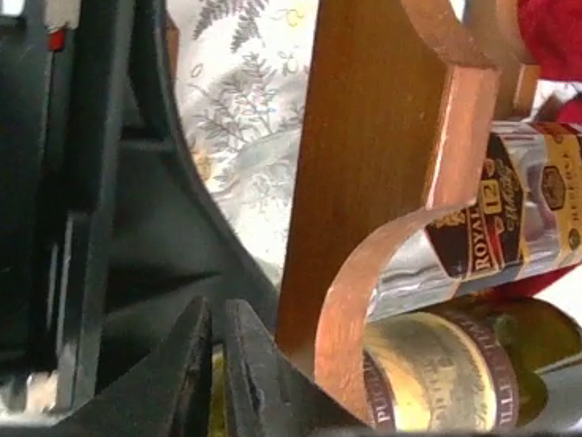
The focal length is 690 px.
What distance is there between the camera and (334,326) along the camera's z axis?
0.156m

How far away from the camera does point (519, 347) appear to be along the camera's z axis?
348mm

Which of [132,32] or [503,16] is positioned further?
[503,16]

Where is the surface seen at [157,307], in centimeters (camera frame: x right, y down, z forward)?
(-3.4, 2.2, 16.8)

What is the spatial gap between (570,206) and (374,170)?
0.189 metres

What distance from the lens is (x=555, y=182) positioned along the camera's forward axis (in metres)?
0.292

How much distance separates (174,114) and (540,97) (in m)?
0.332

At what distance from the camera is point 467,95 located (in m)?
0.125

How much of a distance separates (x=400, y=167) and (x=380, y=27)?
0.027 m

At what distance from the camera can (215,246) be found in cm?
18.3

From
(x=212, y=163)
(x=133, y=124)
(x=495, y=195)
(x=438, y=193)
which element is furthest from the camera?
(x=212, y=163)

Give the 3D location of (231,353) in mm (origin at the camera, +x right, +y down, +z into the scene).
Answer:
(-10, 21, 107)

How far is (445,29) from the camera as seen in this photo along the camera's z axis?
0.130m

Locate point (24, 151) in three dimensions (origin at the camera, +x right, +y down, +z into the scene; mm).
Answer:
(-53, -13, 131)

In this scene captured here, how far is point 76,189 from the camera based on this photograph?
0.138 m

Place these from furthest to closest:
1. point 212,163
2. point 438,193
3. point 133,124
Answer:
point 212,163 > point 133,124 > point 438,193

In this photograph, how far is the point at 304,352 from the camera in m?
0.159

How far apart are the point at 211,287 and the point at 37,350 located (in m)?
0.054

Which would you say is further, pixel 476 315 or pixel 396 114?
pixel 476 315

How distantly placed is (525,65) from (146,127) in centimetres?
23.7

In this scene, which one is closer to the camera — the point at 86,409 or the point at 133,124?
the point at 86,409

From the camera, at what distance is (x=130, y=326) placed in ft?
0.529

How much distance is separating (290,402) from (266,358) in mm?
17
